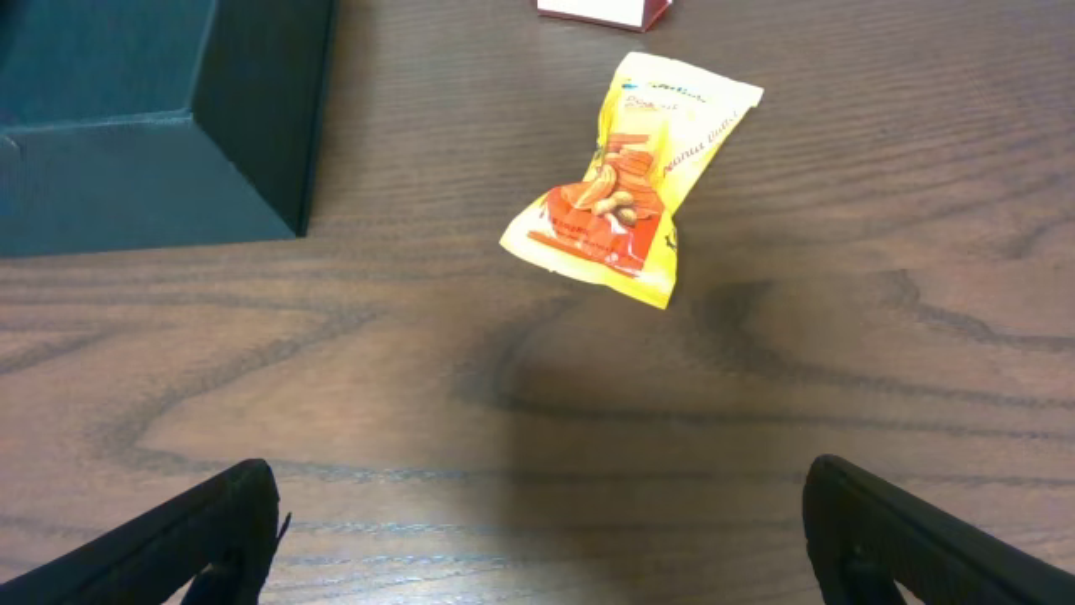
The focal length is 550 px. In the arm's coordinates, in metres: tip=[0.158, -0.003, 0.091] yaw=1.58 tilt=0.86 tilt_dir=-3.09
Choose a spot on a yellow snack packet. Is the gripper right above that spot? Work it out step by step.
Yellow snack packet: pixel (592, 232)
Spot straight below the gripper: (547, 523)
Error right in the image ≈ 0.017 m
Error up in the image ≈ 0.097 m
Image right, in the arm's axes = (cos(yaw), sin(yaw)) = (cos(1.58), sin(1.58)) = (-0.009, 1.000)
Image up, in the arm's axes = (-sin(yaw), cos(yaw)) = (-1.000, -0.009)
Move = error right * image right + error up * image up = 0.017 * (-0.009, 1.000) + 0.097 * (-1.000, -0.009) = (-0.097, 0.016) m
New position = tip + move = (0.158, -0.003) + (-0.097, 0.016) = (0.061, 0.013) m
Length of the move = sqrt((-0.097)^2 + 0.016^2) = 0.098 m
Lined up (within 0.02 m)? 0.098 >= 0.02, so no
